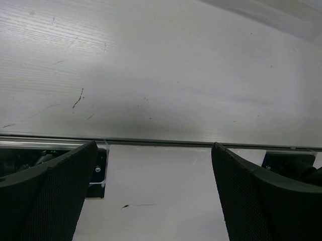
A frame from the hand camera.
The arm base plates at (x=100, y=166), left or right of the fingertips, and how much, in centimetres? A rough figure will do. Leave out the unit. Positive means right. -11
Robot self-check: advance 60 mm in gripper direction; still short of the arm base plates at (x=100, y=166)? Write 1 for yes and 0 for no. 1
